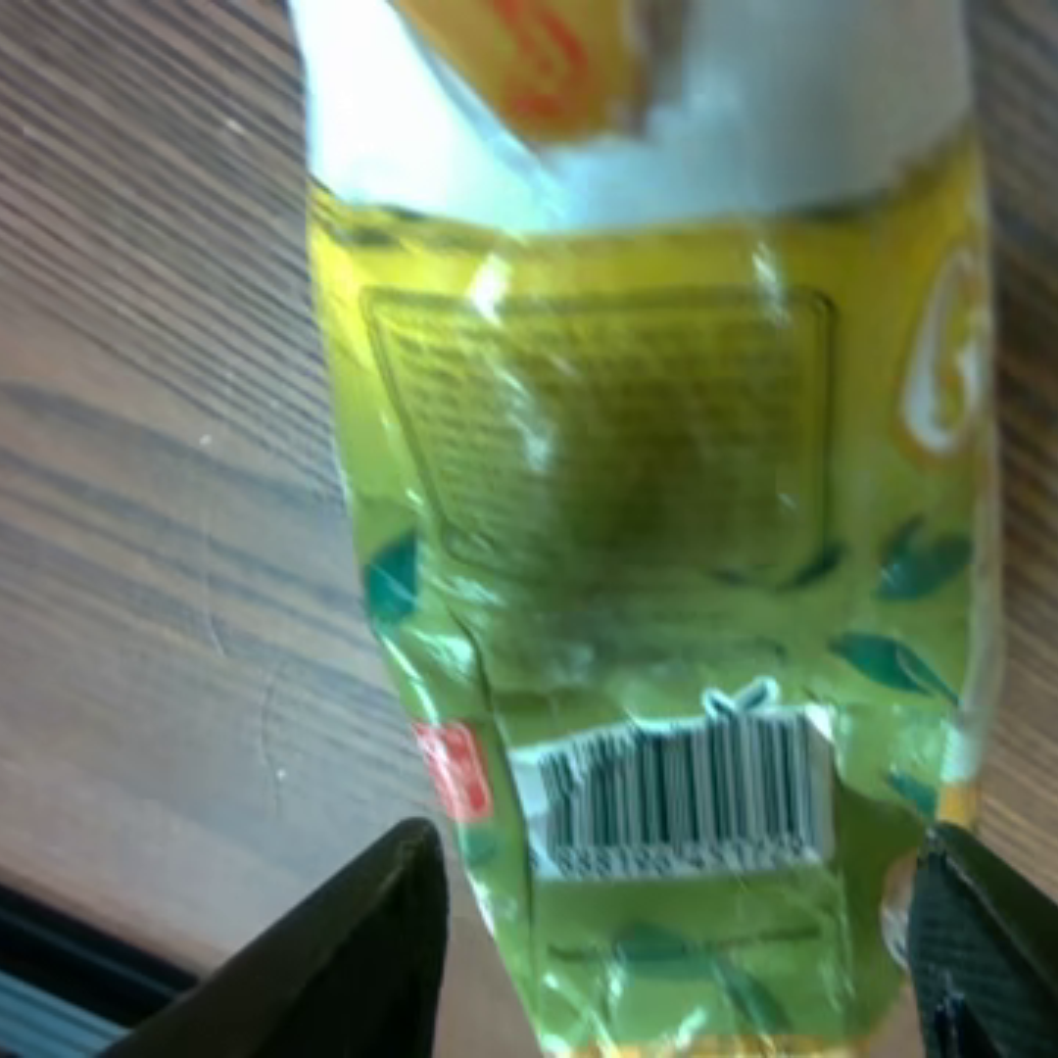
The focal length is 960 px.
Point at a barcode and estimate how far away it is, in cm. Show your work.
Location: (697, 797)
Edge pixels: (523, 807), (828, 788)
Apparent size = √((828 - 523)² + (807 - 788)²) = 306 px
True size ≈ 3.0 cm
Distance = focal length × true size / apparent size = 960 × 3.0 / 306 = 9.4 cm
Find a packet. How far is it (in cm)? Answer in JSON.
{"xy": [653, 218], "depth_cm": 7.1}
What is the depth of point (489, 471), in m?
0.080
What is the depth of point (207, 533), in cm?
15.6
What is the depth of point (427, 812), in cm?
19.3
